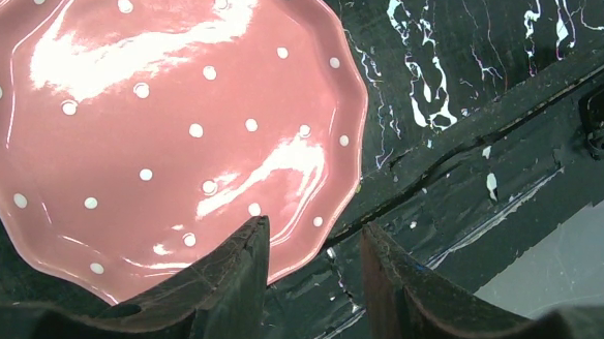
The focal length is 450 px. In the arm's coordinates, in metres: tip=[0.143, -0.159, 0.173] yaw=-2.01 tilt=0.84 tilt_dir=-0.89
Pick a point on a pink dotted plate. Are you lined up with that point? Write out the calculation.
Pink dotted plate: pixel (168, 95)
Where the gripper would land if it went straight down: (227, 180)
Offset right in the picture ≈ -0.029 m
Offset up in the picture ≈ 0.046 m
Picture right, in the arm's axes = (cos(yaw), sin(yaw)) = (cos(-2.01), sin(-2.01)) = (-0.425, -0.905)
Picture up, in the arm's axes = (-sin(yaw), cos(yaw)) = (0.905, -0.425)
Move = offset right · picture right + offset up · picture up = -0.029 · (-0.425, -0.905) + 0.046 · (0.905, -0.425) = (0.054, 0.007) m
New position = tip + move = (0.143, -0.159) + (0.054, 0.007) = (0.197, -0.152) m
Length of the move = √(0.054² + 0.007²) = 0.054 m
Lined up (within 0.02 m)? 0.054 ≥ 0.02, so no
